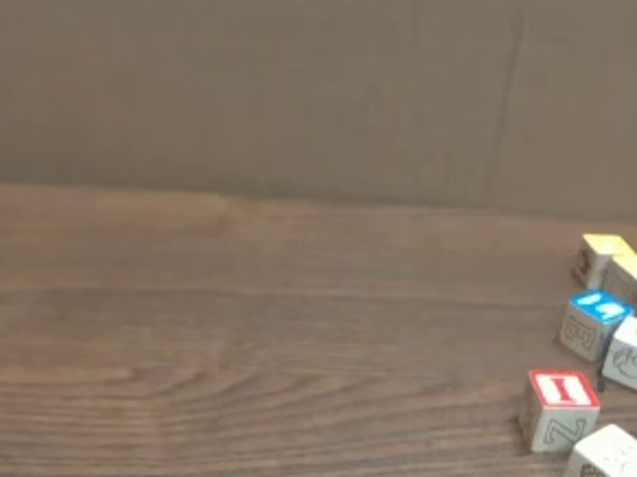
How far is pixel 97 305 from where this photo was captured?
45.1 centimetres

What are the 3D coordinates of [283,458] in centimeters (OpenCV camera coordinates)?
(-1.6, 10.6, 33.7)

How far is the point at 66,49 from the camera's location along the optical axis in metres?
0.580

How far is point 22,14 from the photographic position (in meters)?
0.570

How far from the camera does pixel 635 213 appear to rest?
0.628m

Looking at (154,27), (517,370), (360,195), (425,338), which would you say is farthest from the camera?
(360,195)

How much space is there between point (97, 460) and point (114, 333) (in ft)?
0.345

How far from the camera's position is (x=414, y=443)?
0.350 metres

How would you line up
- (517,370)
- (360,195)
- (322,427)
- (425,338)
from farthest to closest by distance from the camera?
(360,195) > (425,338) > (517,370) > (322,427)

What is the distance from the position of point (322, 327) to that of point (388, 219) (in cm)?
17.5

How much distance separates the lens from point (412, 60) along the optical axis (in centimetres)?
57.6

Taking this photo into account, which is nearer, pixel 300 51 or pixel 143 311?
pixel 143 311

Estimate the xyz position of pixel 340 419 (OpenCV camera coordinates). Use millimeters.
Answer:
(12, 94, 365)

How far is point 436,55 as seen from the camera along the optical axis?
574mm

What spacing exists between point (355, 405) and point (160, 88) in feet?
1.098

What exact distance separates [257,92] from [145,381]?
28.7cm

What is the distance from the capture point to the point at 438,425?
14.30 inches

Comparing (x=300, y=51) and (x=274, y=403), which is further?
(x=300, y=51)

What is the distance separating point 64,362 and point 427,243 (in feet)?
0.935

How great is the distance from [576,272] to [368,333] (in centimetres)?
18.4

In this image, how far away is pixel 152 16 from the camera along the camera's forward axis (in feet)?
1.864

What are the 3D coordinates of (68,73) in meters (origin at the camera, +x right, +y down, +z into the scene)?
(-0.197, -0.130, 0.588)

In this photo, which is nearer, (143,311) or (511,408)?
(511,408)
